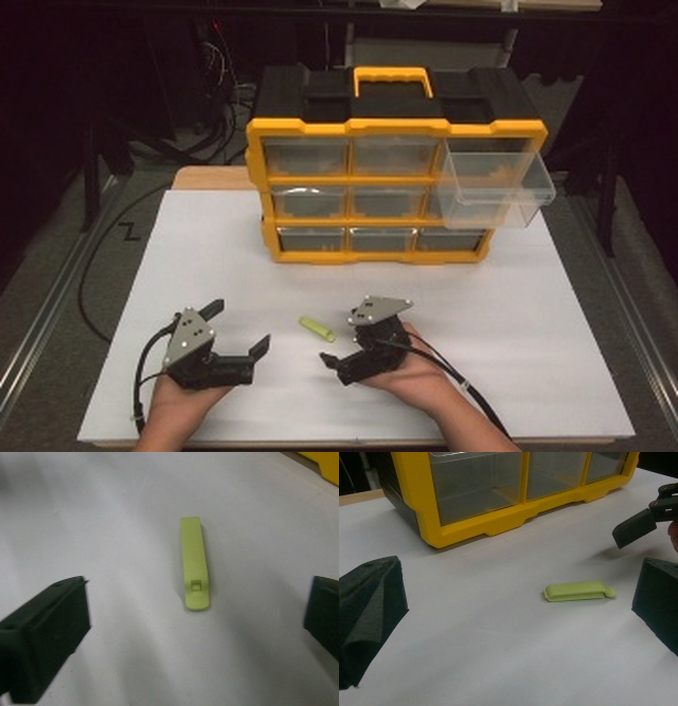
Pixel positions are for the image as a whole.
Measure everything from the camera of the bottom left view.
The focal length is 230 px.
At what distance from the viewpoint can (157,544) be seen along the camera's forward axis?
155 mm

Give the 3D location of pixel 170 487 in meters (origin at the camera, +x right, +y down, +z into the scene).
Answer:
(0.001, -0.074, 0.185)

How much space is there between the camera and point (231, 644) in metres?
0.116

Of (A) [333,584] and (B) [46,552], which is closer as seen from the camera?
(A) [333,584]

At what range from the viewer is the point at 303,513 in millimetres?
160

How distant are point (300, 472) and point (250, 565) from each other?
0.107m

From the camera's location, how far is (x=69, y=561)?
0.152 metres

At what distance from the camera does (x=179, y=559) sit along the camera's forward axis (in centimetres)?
14.7

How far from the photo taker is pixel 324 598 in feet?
0.262

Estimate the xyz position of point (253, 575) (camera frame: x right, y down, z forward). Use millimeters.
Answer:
(51, -2, 137)

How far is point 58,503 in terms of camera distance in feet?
0.603

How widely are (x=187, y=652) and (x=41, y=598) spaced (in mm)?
72

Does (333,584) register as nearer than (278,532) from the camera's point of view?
Yes

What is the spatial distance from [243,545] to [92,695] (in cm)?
12.1

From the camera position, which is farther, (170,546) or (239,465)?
(239,465)

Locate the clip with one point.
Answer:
(195,562)

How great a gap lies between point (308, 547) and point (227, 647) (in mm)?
86

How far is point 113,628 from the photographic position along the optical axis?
126mm
